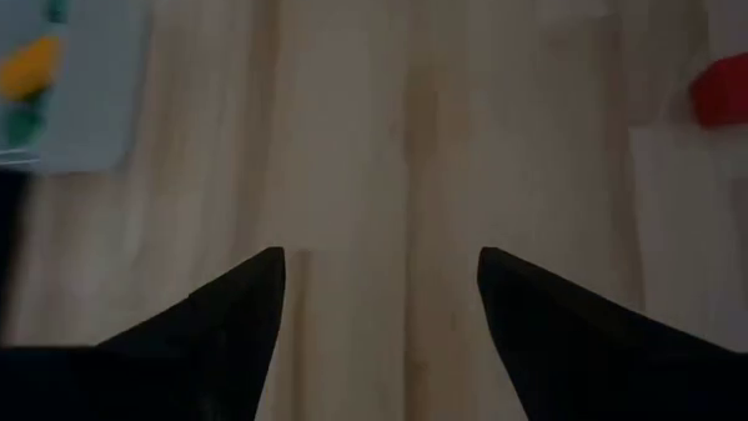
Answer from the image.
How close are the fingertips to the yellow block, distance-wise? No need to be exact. 17 in
